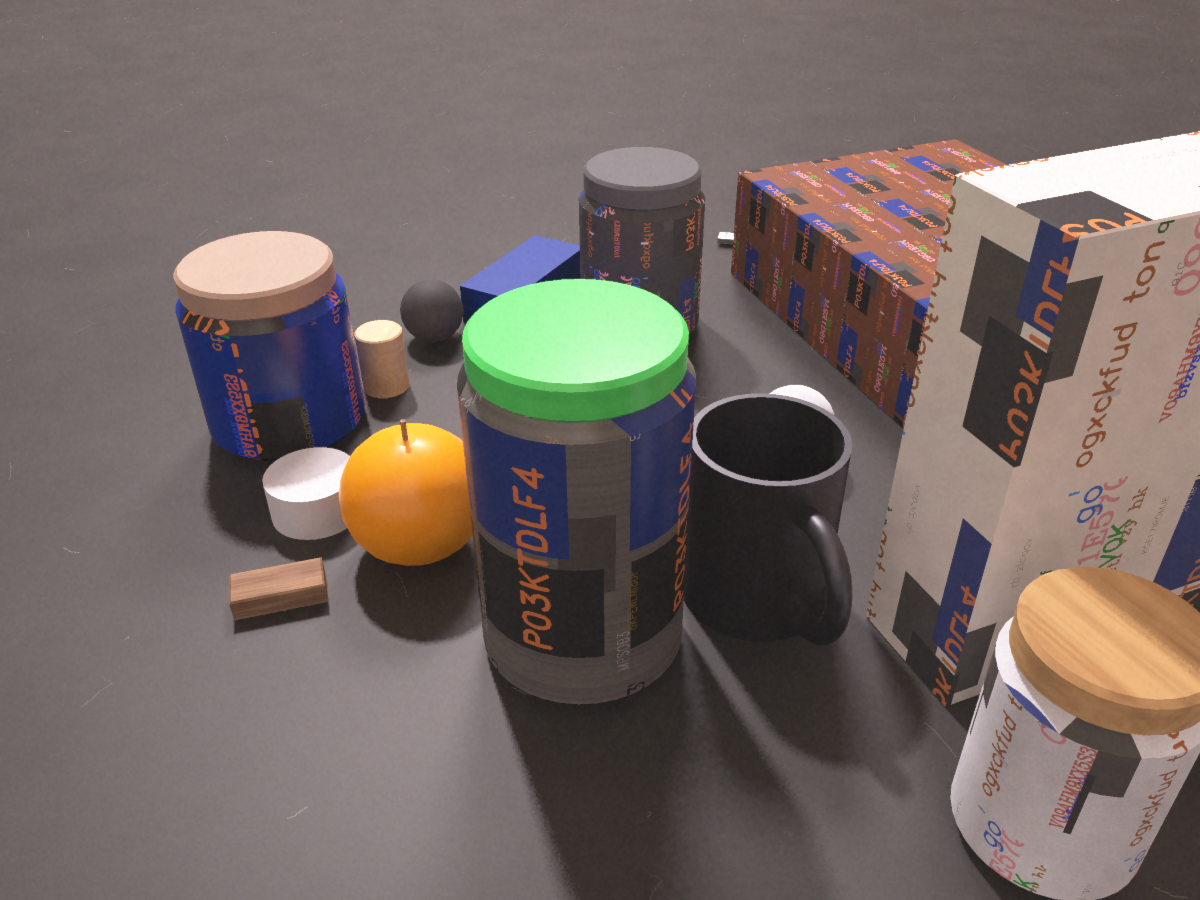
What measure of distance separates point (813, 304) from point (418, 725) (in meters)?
0.367

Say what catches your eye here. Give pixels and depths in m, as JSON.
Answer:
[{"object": "ball", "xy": [431, 310], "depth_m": 0.627}, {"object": "jar", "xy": [645, 224], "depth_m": 0.589}]

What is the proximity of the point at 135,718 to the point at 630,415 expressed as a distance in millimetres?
241

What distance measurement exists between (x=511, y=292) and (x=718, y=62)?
922 mm

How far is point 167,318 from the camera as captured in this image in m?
0.683

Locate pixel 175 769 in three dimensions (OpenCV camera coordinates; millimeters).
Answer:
(-162, 122, 387)

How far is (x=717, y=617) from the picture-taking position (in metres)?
0.439

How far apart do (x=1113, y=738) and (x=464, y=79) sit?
102.9 cm

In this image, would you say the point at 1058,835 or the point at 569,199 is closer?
the point at 1058,835

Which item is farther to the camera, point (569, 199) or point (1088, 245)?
point (569, 199)

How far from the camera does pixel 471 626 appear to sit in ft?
1.467

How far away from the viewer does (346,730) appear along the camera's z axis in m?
0.401

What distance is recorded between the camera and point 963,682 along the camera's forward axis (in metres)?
0.403

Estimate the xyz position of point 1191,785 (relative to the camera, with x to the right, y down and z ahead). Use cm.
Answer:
(22.0, 12.5, 37.8)

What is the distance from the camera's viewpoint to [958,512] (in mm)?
371

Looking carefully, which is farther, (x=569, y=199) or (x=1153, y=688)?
(x=569, y=199)

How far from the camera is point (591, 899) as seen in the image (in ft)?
1.125

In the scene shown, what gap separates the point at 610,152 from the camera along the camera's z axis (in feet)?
2.060
